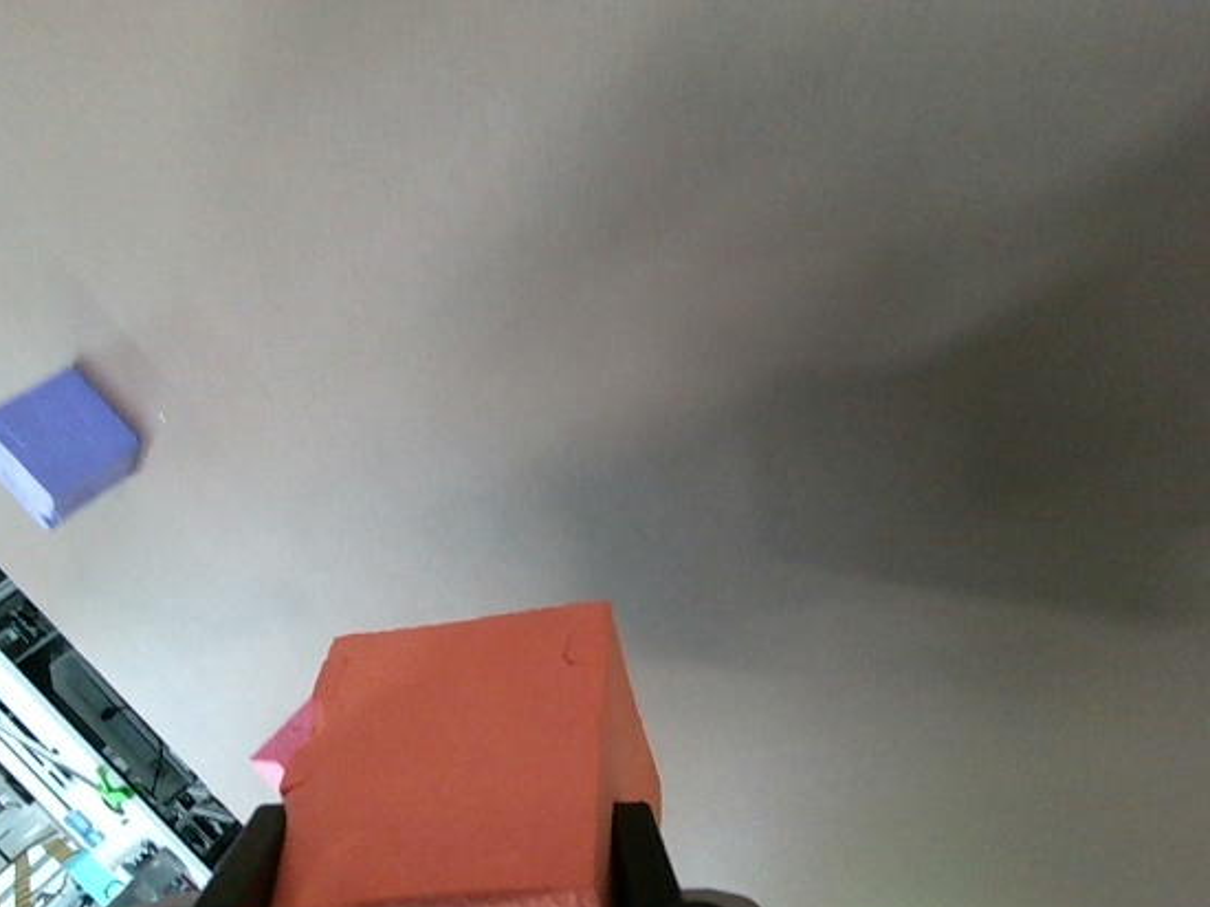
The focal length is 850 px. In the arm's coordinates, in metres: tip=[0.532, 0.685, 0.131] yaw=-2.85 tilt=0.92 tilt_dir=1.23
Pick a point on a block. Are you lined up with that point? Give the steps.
Block: at (460, 771)
Where the gripper would land if lowered straight down: (455, 841)
Error right in the image ≈ 0.002 m
Error up in the image ≈ 0.027 m
Image right, in the arm's axes = (cos(yaw), sin(yaw)) = (cos(-2.85), sin(-2.85)) = (-0.958, -0.287)
Image up, in the arm's axes = (-sin(yaw), cos(yaw)) = (0.287, -0.958)
Move = error right · image right + error up · image up = 0.002 · (-0.958, -0.287) + 0.027 · (0.287, -0.958) = (0.006, -0.026) m
Target = tip + move = (0.532, 0.685) + (0.006, -0.026) = (0.538, 0.659) m
Distance to move = √(0.006² + (-0.026)²) = 0.027 m
Lined up (within 0.02 m)? 0.027 ≥ 0.02, so no
